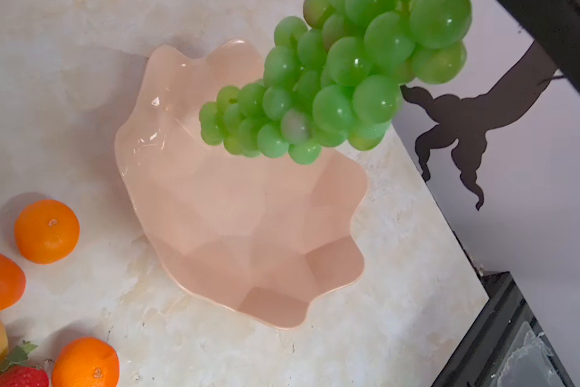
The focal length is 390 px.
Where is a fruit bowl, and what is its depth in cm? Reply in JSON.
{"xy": [245, 224], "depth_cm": 39.1}
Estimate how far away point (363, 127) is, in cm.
16.0
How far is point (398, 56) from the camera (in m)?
0.142
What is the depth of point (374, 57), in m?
0.148
